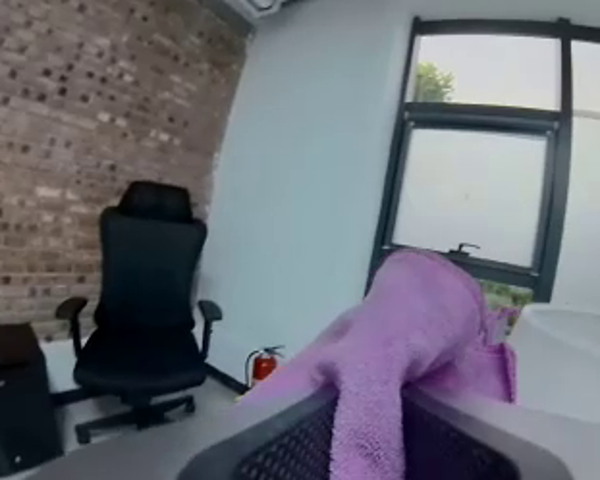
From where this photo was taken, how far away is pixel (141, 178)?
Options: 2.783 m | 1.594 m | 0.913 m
1.594 m
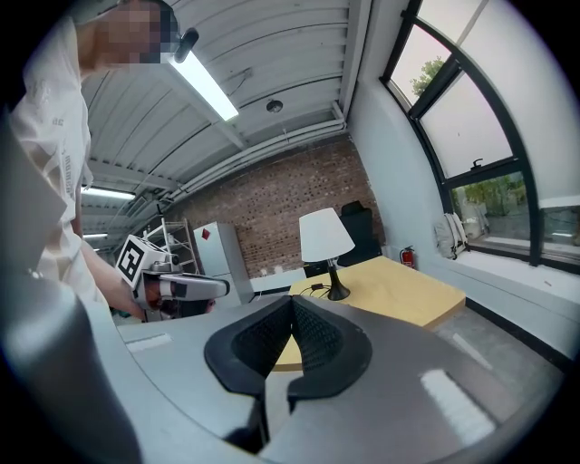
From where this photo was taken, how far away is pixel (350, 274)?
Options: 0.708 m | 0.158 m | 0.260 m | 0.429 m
0.708 m
